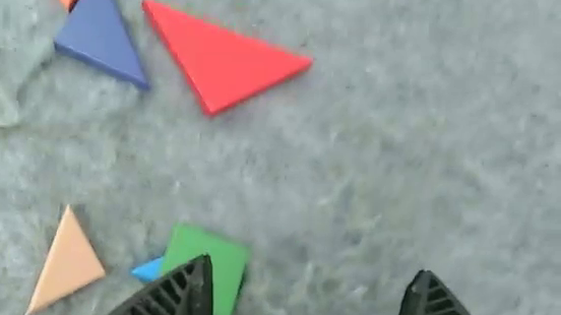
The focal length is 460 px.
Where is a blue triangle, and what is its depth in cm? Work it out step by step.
Pixel: (95, 36)
Endpoints: (65, 53), (126, 28)
Size in pixels = sqrt((126 - 65)^2 + (53 - 28)^2) = 66 px
Physical size ≈ 3.1 cm
Distance = focal length * physical size / size in pixels = 460 * 3.1 / 66 = 21.6 cm
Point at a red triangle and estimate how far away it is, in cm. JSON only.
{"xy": [228, 66], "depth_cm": 23.7}
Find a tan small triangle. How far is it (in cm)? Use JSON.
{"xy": [71, 266], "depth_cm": 19.1}
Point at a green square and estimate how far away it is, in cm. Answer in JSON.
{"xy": [191, 241], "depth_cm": 20.0}
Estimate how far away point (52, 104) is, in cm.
21.4
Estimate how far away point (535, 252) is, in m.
0.273
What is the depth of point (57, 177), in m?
0.208
